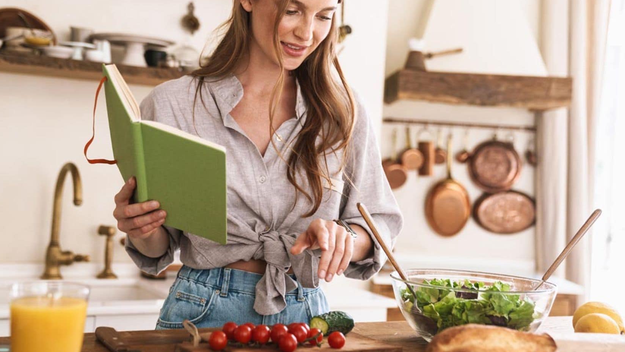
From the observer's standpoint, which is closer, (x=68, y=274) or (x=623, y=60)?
(x=68, y=274)

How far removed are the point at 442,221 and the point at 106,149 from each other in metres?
1.62

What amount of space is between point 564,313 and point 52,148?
2.28m

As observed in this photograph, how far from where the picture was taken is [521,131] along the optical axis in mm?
3602

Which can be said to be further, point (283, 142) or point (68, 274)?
point (68, 274)

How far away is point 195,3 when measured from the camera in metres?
2.92

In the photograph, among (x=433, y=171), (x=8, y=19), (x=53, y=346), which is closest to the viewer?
(x=53, y=346)

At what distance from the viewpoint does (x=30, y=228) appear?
273cm

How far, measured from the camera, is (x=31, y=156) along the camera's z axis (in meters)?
2.71

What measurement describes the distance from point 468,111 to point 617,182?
84 cm

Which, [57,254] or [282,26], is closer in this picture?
[282,26]

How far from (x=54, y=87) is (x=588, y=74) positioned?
8.04ft

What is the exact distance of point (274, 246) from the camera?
1.45m

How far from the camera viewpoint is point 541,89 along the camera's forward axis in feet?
10.8

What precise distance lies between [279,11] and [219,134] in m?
0.29

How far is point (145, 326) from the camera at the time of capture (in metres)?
2.36

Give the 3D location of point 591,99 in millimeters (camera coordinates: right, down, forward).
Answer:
(1342, -367, 3452)

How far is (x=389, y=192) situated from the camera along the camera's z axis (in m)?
1.66

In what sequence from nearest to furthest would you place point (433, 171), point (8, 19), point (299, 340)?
1. point (299, 340)
2. point (8, 19)
3. point (433, 171)

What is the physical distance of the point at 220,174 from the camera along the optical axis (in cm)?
114

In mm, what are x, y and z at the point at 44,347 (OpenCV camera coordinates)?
(-336, 215, 898)

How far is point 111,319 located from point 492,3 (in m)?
2.26

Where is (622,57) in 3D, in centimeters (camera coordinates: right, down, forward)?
(156, -60, 361)
